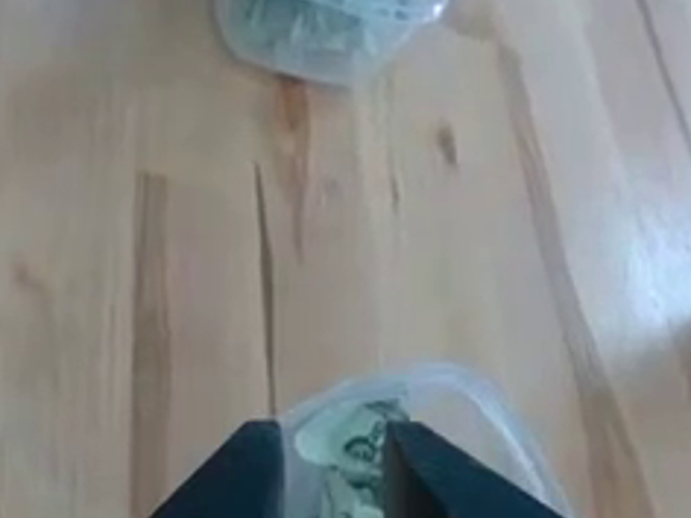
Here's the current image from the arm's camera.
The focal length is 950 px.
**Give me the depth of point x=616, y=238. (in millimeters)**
About 403 millimeters from the camera.

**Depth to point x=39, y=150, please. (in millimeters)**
Depth: 303 millimeters.

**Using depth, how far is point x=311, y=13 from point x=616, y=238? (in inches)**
Approximately 6 inches.

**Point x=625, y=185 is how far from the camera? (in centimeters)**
Roughly 43 centimeters from the viewpoint.

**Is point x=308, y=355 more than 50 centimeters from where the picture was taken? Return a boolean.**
False

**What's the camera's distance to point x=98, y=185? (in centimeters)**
The depth is 31 centimeters.

